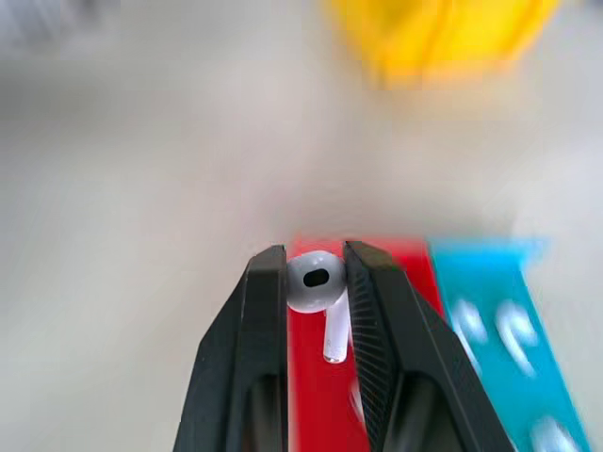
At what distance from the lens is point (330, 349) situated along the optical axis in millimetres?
116

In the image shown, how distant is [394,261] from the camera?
0.261 feet

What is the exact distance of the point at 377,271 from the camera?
2.95 inches

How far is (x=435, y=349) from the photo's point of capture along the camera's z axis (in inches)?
2.43

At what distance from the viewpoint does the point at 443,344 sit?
0.207 ft

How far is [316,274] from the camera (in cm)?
9.5

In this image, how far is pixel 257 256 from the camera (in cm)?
8.8

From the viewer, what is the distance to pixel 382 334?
2.54 inches

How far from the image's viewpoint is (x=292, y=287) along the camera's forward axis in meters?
0.094
